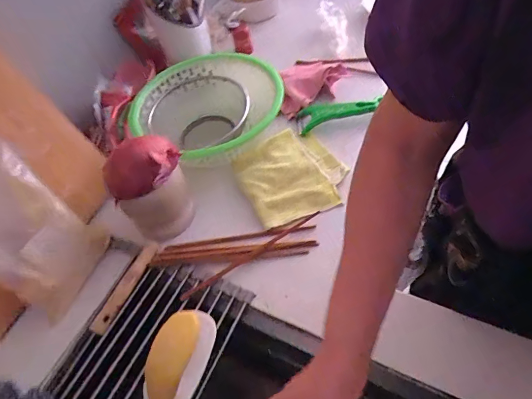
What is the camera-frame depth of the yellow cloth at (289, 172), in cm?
60.4
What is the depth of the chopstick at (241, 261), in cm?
52.8
